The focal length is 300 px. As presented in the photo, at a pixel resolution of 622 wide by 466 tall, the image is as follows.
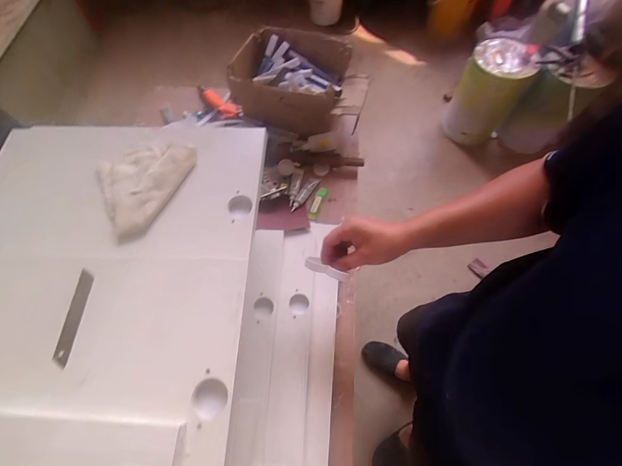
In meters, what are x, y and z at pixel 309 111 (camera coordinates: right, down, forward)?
(-0.004, -0.252, 0.625)

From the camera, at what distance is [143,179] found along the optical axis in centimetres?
43.8

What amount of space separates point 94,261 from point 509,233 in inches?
21.45

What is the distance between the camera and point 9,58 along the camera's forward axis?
4.687 feet

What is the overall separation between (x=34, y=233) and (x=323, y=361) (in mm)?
468

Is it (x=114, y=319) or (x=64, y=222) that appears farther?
(x=64, y=222)

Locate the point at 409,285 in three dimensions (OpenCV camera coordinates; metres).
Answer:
(0.452, 0.238, 1.381)

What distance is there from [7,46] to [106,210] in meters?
1.607

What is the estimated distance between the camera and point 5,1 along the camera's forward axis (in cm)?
138.8

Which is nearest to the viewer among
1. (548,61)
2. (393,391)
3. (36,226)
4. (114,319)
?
(114,319)

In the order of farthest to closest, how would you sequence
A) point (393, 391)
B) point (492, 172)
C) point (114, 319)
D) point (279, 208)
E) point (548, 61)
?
1. point (492, 172)
2. point (548, 61)
3. point (393, 391)
4. point (279, 208)
5. point (114, 319)

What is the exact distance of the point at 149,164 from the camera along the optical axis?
44.6 cm

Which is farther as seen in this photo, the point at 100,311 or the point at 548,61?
the point at 548,61

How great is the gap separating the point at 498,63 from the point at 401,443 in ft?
5.465

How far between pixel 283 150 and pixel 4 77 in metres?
1.606

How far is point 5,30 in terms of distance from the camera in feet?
4.398

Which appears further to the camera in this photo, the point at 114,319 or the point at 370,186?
the point at 370,186

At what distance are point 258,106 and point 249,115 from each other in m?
0.056

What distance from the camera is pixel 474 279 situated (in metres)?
1.409

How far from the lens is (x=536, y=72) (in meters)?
1.341

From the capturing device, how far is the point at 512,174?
1.363 feet

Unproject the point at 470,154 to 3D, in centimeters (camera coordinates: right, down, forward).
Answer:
(90.7, -44.7, 171.9)

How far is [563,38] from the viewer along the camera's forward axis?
4.472ft
